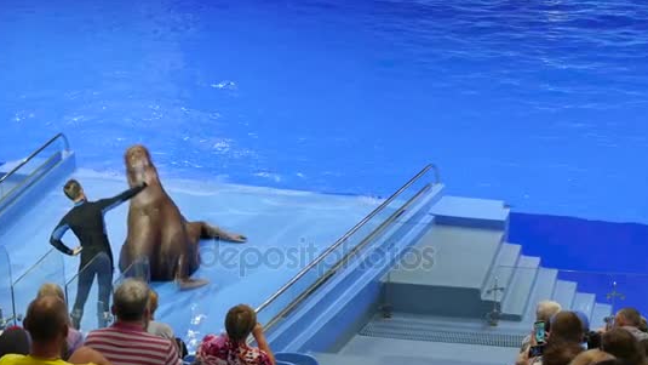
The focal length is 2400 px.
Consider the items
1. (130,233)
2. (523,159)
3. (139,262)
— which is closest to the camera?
(139,262)

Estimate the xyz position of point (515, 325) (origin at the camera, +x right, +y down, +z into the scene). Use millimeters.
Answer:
(1722, 1286, 21647)

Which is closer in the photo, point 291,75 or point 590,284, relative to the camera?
point 590,284

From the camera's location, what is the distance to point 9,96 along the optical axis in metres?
40.6

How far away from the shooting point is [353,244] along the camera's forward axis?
70.1 feet

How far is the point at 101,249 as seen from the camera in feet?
61.7

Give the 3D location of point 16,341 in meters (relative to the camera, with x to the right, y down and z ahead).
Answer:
(-1.28, 0.66, 9.97)

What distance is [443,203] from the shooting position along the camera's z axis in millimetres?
26661

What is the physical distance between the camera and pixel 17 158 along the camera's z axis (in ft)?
119

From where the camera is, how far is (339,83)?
41.0 m

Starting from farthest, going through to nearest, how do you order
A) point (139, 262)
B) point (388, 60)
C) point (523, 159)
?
point (388, 60) → point (523, 159) → point (139, 262)

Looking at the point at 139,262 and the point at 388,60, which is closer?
the point at 139,262

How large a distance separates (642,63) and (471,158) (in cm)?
784

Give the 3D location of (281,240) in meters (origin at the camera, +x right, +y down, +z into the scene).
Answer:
(-0.42, 0.57, 23.67)

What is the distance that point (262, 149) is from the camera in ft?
119

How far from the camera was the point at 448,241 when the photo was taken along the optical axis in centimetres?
2474

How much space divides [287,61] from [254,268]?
75.4ft

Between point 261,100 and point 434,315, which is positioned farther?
point 261,100

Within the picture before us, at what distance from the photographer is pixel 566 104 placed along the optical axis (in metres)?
39.2

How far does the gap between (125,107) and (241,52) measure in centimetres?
493

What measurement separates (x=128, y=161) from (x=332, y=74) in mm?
20768

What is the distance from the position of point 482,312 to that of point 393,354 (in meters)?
2.94

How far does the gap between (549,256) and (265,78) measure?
12599mm
